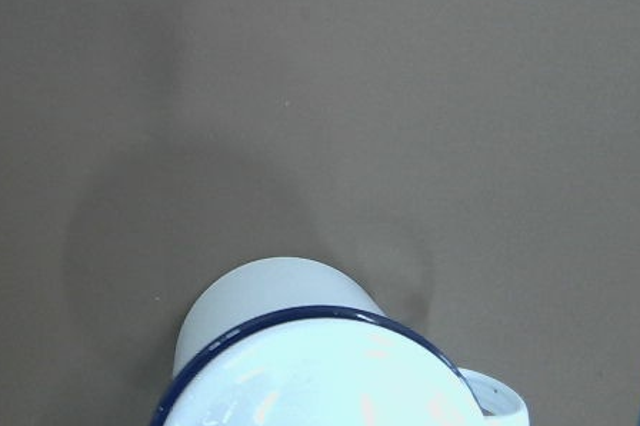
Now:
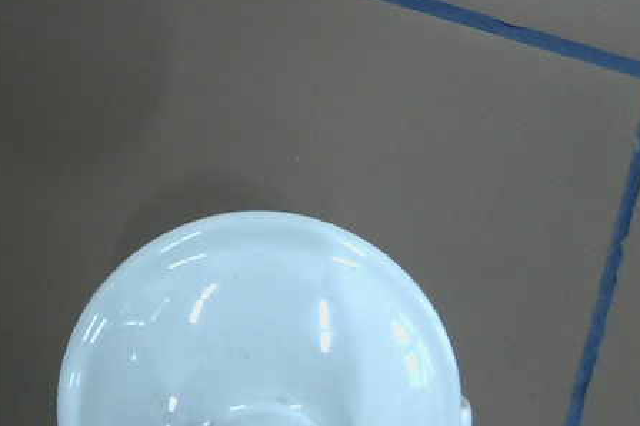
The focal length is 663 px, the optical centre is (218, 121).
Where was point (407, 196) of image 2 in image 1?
[433, 141]
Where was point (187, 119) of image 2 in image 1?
[146, 66]
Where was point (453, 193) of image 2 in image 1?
[491, 133]
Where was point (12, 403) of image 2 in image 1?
out of view
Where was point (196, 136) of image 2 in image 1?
[159, 86]
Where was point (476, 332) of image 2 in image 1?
[530, 304]
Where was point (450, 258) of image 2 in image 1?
[492, 214]
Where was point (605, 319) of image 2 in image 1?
out of view
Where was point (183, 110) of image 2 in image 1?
[140, 55]
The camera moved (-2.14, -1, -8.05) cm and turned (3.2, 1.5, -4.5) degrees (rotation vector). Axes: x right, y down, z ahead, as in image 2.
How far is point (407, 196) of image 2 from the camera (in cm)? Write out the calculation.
Same point in image 1: (433, 141)
Lens distortion: small
Without the rotation = (433, 141) rotated by (-3.2, -1.5, 4.5) degrees = (411, 194)
Shift in x = 411 − 407 = 4 px, too small to triangulate
Depth ≈ 38.6 cm
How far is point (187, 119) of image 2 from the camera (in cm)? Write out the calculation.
Same point in image 1: (146, 66)
Lens distortion: small
Without the rotation = (146, 66) rotated by (-3.2, -1.5, 4.5) degrees = (132, 97)
Shift in x = 132 − 187 = -55 px
Pixels from centre = 132 − 218 = -86 px
Depth = (focal length × move right − pixels from centre × move ahead) / shift = (663 × (-2.14) − (-86) × (-8.05)) / (-55) = (-1418.82 − 692.3) / (-55) = -2111.12 / (-55) = 38.4 cm
